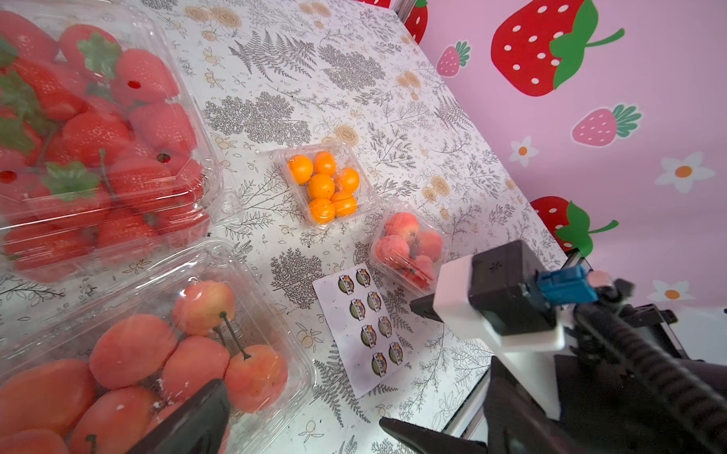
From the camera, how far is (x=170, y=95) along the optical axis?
0.779 feet

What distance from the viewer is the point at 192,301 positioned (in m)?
0.19

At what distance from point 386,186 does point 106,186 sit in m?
0.31

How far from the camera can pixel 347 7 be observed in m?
0.60

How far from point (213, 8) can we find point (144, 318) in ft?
1.39

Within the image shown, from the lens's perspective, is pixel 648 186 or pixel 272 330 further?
pixel 648 186

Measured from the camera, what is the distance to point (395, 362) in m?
0.29

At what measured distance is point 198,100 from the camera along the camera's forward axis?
1.045 ft

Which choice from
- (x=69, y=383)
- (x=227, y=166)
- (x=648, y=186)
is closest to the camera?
(x=69, y=383)

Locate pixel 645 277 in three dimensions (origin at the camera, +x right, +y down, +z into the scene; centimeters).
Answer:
(54.2, 9.2, 51.7)

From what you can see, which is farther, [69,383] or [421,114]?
[421,114]

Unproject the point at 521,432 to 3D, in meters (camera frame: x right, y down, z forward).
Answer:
(0.044, 0.054, 0.073)

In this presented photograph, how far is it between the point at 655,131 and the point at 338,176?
0.55 m

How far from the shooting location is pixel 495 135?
2.152 ft

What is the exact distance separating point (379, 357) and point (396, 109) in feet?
1.34

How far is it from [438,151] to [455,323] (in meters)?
0.43

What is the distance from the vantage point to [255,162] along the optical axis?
1.042 ft

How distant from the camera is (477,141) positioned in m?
0.61

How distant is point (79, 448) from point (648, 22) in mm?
796

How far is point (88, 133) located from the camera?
0.19 meters

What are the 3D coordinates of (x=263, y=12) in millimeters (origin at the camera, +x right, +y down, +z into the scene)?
(-165, -329, 450)

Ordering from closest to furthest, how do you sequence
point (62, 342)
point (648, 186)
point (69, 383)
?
point (69, 383)
point (62, 342)
point (648, 186)

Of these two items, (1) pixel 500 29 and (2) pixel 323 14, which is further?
(1) pixel 500 29
